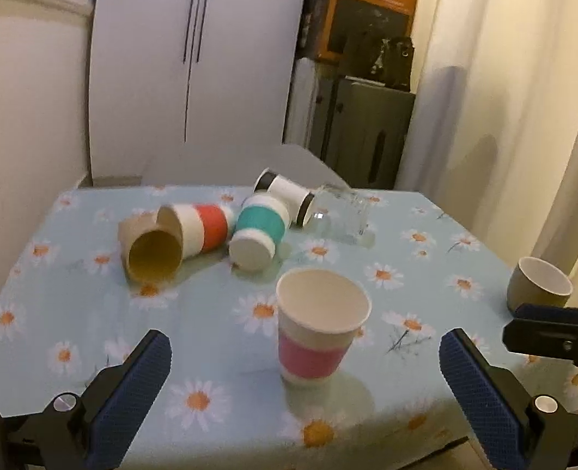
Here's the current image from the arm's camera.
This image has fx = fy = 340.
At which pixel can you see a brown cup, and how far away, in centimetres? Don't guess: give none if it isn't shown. (153,251), 38.6 centimetres
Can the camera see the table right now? Yes
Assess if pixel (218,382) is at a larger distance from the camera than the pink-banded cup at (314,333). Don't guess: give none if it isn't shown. Yes
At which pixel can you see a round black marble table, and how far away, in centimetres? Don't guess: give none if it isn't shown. none
